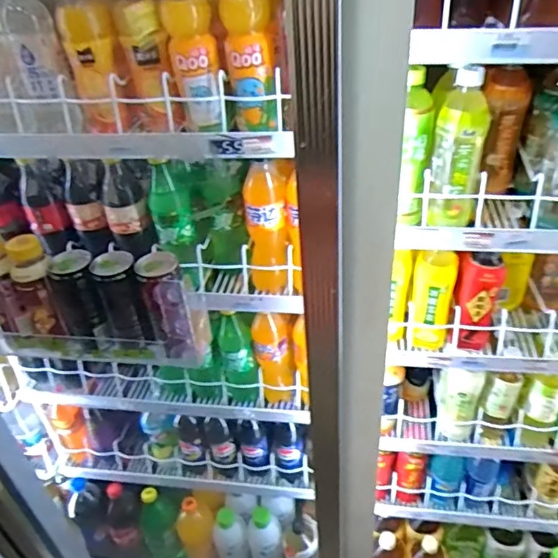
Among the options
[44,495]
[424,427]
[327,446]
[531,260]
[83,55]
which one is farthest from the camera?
[44,495]

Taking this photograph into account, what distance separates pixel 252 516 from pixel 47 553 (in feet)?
1.83

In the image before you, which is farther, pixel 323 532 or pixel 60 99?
pixel 323 532

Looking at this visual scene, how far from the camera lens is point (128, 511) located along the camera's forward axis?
1.28 m

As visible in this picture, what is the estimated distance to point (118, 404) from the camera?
42.88 inches

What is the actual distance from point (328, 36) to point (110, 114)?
1.335 feet

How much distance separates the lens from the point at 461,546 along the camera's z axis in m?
1.22

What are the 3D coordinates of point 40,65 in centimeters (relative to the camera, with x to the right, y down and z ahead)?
(-31.8, -28.6, 68.2)

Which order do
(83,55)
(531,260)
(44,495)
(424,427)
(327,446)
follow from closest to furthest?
(83,55) → (327,446) → (531,260) → (424,427) → (44,495)

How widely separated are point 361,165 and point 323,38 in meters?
0.14

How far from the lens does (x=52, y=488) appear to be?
1.39 m

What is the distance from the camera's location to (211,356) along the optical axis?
38.64 inches

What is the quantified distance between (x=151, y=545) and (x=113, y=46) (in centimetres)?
118.1

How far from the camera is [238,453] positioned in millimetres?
1156

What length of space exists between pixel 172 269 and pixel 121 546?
1.00m

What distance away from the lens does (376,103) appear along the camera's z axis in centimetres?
47.2

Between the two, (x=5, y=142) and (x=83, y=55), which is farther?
(x=5, y=142)

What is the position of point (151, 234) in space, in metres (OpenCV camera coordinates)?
(-0.203, -0.071, 0.819)

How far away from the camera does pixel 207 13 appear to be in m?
0.62

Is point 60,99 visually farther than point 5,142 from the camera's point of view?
No

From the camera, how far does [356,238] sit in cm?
57.0

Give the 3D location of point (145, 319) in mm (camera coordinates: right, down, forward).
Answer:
(-185, 56, 720)

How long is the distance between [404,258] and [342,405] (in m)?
0.25
